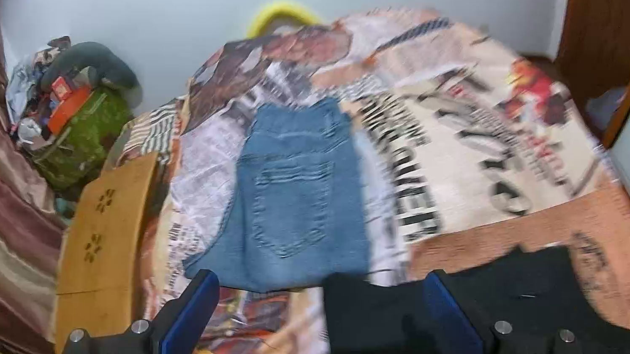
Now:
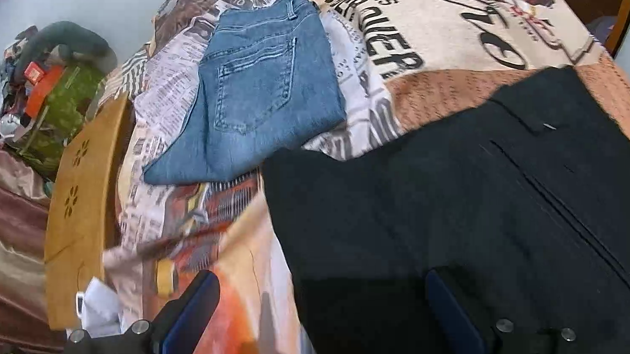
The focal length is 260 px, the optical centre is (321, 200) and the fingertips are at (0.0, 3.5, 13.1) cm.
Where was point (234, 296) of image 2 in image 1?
out of view
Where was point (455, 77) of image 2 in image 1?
[465, 236]
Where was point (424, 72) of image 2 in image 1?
[440, 235]
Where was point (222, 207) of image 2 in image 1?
[260, 315]
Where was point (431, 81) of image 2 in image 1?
[445, 241]
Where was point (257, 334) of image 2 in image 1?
out of view
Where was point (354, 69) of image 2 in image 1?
[380, 212]
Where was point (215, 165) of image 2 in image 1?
[252, 276]
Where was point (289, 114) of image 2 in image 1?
[323, 253]
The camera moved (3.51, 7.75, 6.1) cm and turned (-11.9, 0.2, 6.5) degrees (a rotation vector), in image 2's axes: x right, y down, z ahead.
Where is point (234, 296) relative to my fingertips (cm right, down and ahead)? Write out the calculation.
Match in image 1: out of view, so can't triangulate
Depth ≈ 19.7 cm
Right of the camera ≈ -7.2 cm
Down from the camera ≈ 8.0 cm
From the fingertips = (right, down, depth) - fingertips = (-7.2, 8.0, 19.7) - (0.0, 3.5, 13.1) = (-7.2, 4.5, 6.6) cm
Is that point where the fingertips would close? no
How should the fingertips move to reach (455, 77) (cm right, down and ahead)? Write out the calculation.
Match in image 1: (465, 236)
Lens distortion: too large to triangulate
Depth ≈ 18.8 cm
Right of the camera ≈ 11.8 cm
Down from the camera ≈ -10.8 cm
From the fingertips = (right, down, depth) - fingertips = (11.8, -10.8, 18.8) - (0.0, 3.5, 13.1) = (11.8, -14.3, 5.7) cm
Is that point where the fingertips would close? no
